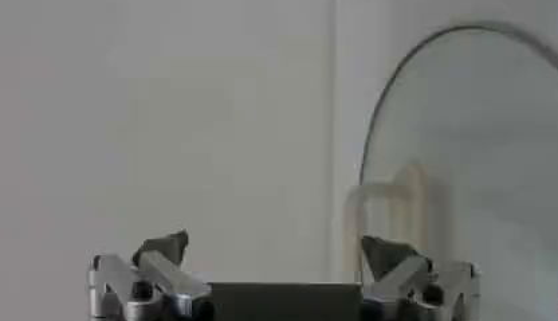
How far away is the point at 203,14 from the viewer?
1.614ft

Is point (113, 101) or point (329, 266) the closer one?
point (113, 101)

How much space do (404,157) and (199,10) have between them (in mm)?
287

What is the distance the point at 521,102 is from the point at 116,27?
1.343ft

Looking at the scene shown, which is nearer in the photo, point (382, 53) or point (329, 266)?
point (382, 53)

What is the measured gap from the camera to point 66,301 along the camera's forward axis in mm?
501

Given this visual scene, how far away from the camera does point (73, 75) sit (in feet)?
1.55

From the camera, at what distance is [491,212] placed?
0.26m

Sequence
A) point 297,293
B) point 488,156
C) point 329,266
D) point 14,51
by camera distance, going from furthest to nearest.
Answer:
point 329,266, point 14,51, point 488,156, point 297,293

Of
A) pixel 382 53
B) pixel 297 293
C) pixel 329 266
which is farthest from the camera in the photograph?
pixel 329 266

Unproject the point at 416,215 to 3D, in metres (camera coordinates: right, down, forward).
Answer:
(0.085, 0.033, 0.281)

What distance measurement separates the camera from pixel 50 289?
1.626 ft

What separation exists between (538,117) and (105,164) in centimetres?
42.2

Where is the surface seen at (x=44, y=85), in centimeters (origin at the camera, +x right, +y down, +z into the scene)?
(-25.8, -8.3, 46.8)

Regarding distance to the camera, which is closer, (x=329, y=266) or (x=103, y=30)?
(x=103, y=30)

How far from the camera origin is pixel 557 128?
0.680 ft

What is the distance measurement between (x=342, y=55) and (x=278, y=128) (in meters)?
0.11

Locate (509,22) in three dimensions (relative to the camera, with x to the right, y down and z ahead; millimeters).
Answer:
(121, -73, 235)

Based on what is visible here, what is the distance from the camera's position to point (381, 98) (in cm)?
39.0

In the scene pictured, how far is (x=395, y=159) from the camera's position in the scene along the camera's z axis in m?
0.37

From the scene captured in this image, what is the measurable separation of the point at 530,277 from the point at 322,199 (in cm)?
32.5

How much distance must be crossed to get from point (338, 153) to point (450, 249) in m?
0.23

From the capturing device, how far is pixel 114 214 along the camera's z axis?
49.9cm
